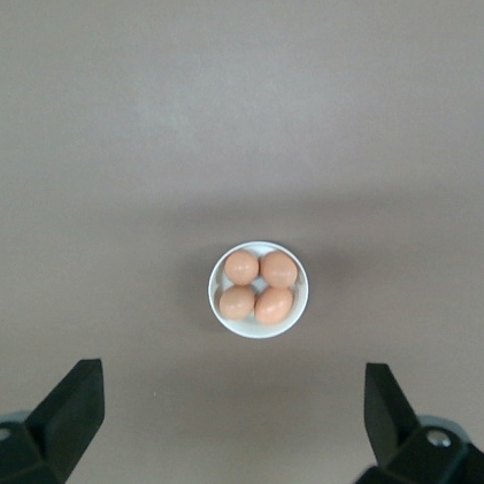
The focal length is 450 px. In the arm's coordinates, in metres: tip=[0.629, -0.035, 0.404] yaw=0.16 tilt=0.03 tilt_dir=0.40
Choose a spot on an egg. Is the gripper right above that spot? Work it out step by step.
Egg: pixel (273, 306)
Where the gripper would land: (247, 222)
Offset right in the image: about 0.029 m
Offset up in the image: about -0.095 m
Image right, in the arm's axes = (cos(yaw), sin(yaw)) = (cos(0.16), sin(0.16)) = (0.987, 0.159)
Image up, in the arm's axes = (-sin(yaw), cos(yaw)) = (-0.159, 0.987)
Move = offset right * image right + offset up * image up = 0.029 * (0.987, 0.159) + (-0.095) * (-0.159, 0.987) = (0.044, -0.089) m
New position = tip + move = (0.629, -0.035) + (0.044, -0.089) = (0.673, -0.124) m
Length of the move = sqrt(0.044^2 + (-0.089)^2) = 0.099 m
Lined up (within 0.02 m)? 0.099 >= 0.02, so no
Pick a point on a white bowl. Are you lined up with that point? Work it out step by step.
White bowl: pixel (247, 328)
Where the gripper would land: (247, 222)
Offset right in the image: about -0.001 m
Offset up in the image: about -0.125 m
Image right, in the arm's axes = (cos(yaw), sin(yaw)) = (cos(0.16), sin(0.16)) = (0.987, 0.159)
Image up, in the arm's axes = (-sin(yaw), cos(yaw)) = (-0.159, 0.987)
Move = offset right * image right + offset up * image up = -0.001 * (0.987, 0.159) + (-0.125) * (-0.159, 0.987) = (0.019, -0.124) m
New position = tip + move = (0.629, -0.035) + (0.019, -0.124) = (0.648, -0.159) m
Length of the move = sqrt(0.019^2 + (-0.124)^2) = 0.125 m
Lined up (within 0.02 m)? 0.125 >= 0.02, so no
